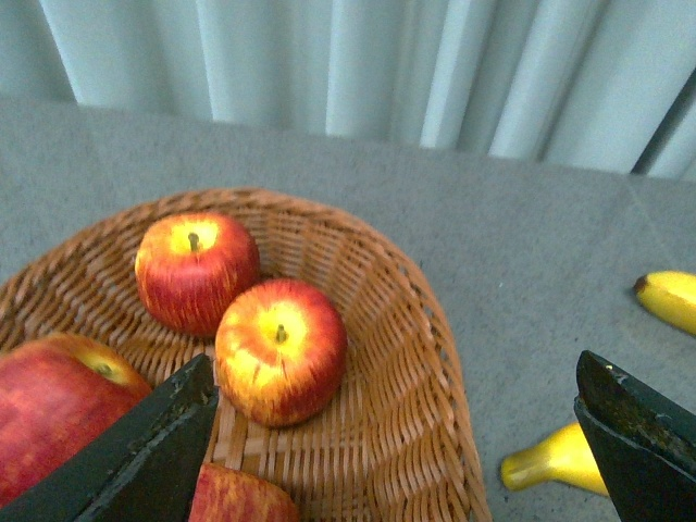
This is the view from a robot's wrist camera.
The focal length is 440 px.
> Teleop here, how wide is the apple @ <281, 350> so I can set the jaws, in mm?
63 mm.
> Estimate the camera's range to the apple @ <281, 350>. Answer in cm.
20.3 cm.
